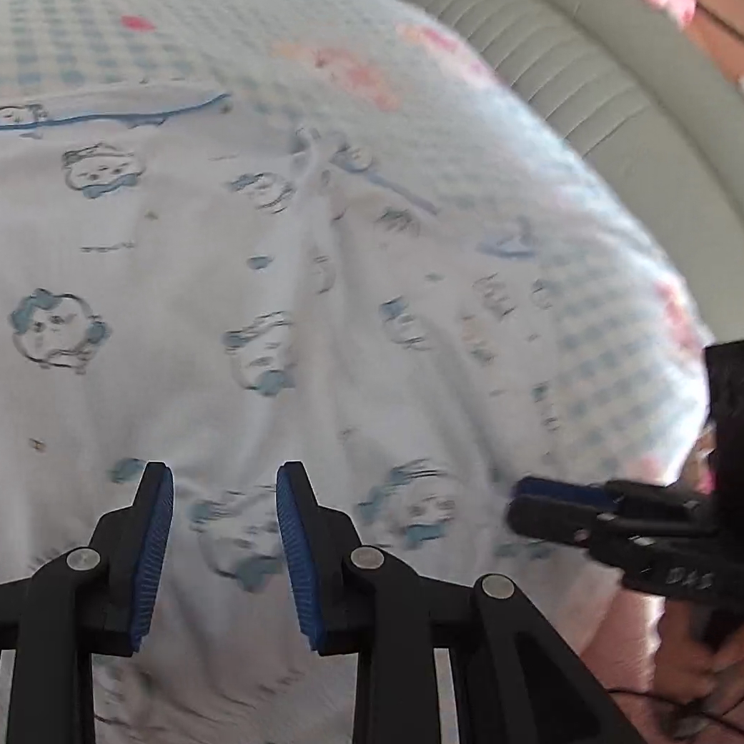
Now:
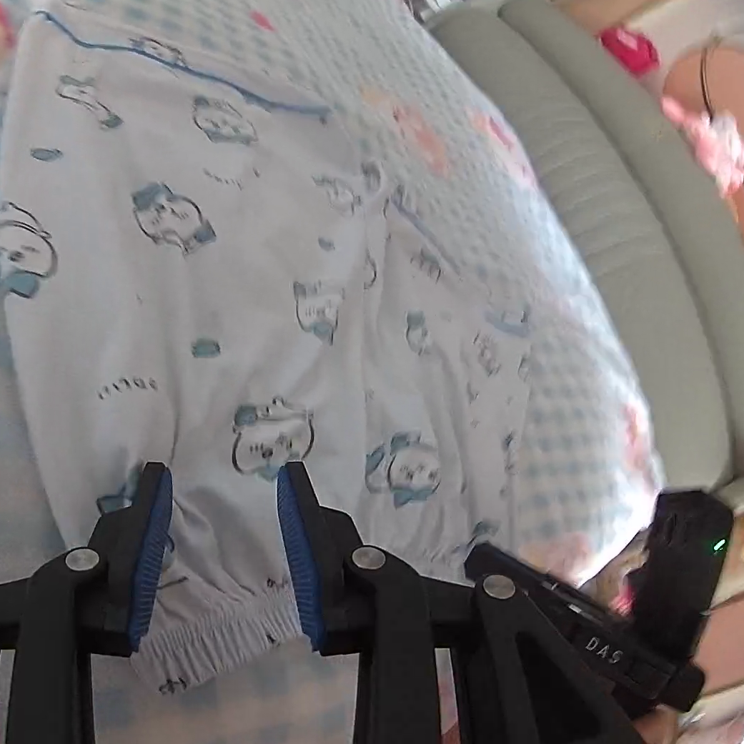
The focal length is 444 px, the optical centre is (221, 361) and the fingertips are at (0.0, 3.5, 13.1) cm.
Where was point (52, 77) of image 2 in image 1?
out of view
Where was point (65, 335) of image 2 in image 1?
out of view
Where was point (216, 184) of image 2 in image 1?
[102, 256]
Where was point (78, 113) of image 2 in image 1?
out of view
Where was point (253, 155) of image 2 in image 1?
[144, 194]
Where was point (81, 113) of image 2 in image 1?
out of view
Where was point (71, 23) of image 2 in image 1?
out of view
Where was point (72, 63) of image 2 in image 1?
out of view
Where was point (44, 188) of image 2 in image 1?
out of view
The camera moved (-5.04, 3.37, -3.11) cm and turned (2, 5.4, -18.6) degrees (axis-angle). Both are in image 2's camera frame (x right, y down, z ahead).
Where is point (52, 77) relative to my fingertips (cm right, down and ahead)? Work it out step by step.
Same point in image 1: out of view, so can't triangulate
Estimated depth ≈ 17.3 cm
Right of the camera ≈ -8.3 cm
Down from the camera ≈ -13.9 cm
Offset = (right, down, depth) − fingertips = (-8.3, -13.9, 17.3) − (0.0, 3.5, 13.1) = (-8.3, -17.4, 4.2) cm
Would the fingertips close on that exact spot? no
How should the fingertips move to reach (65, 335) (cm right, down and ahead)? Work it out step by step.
Same point in image 1: out of view, so can't triangulate
Estimated depth ≈ 13.4 cm
Right of the camera ≈ -4.9 cm
Down from the camera ≈ -0.8 cm
Offset = (right, down, depth) − fingertips = (-4.9, -0.8, 13.4) − (0.0, 3.5, 13.1) = (-4.9, -4.3, 0.3) cm
Would the fingertips close on that exact spot? no
